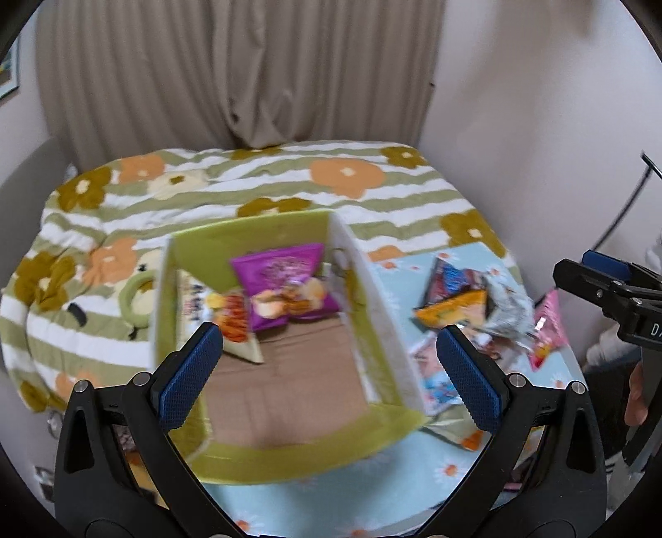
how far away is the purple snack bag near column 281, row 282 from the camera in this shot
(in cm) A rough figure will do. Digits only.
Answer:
35
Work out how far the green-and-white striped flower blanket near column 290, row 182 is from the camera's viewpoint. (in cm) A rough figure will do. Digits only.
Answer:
99
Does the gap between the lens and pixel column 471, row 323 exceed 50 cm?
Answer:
No.
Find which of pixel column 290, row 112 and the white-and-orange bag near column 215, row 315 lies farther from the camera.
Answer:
pixel column 290, row 112
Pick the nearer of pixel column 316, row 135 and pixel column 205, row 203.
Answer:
pixel column 205, row 203
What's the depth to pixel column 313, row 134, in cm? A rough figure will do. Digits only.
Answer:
135
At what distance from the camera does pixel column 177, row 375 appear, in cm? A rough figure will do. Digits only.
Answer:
7
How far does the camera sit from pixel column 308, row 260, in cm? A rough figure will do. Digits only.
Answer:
38
